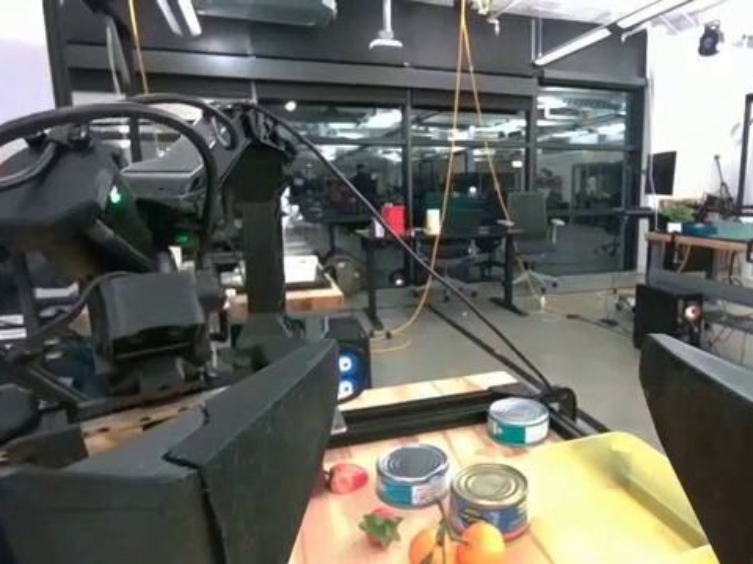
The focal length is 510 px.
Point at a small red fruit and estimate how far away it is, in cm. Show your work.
Location: (381, 522)
Edges: (365, 536), (402, 518)
Apparent size = √((402 - 365)² + (536 - 518)²) = 41 px
Actual size ≈ 3.7 cm
Depth = focal length · actual size / apparent size = 510 · 3.7 / 41 = 46.0 cm
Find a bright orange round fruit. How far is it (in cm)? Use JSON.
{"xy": [485, 541], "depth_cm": 44.3}
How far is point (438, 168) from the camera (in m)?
5.092
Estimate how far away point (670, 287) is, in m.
3.555
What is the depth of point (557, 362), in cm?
355.0
